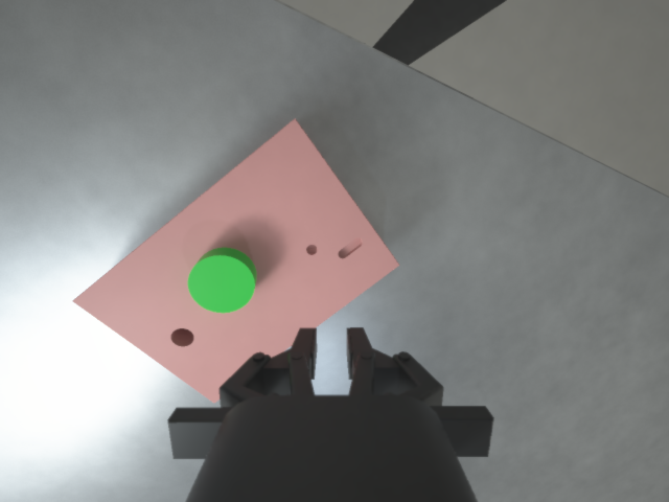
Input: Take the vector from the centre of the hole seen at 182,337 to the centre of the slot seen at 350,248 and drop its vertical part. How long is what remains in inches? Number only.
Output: 6
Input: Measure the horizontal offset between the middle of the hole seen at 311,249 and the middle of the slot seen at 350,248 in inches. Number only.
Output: 1
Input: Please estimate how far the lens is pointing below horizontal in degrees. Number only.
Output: 68
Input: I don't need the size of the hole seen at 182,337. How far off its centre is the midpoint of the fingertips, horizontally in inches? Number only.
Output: 5
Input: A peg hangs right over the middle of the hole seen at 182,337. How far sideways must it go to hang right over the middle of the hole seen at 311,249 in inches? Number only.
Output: 5
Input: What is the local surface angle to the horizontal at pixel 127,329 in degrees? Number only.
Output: 0
